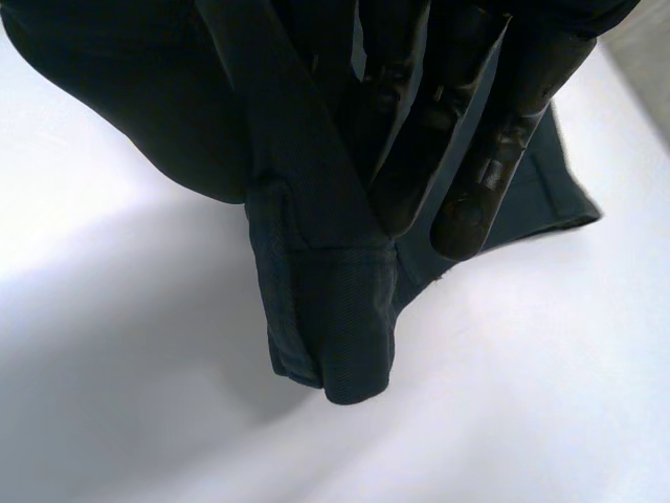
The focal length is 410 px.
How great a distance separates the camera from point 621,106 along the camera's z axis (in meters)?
0.583

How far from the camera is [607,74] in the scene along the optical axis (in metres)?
0.600

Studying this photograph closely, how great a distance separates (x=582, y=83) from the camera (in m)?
0.555

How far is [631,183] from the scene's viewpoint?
1.691 feet

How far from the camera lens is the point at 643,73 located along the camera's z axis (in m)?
0.601

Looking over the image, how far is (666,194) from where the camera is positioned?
0.546 metres

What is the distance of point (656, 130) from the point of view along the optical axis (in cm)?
60.3
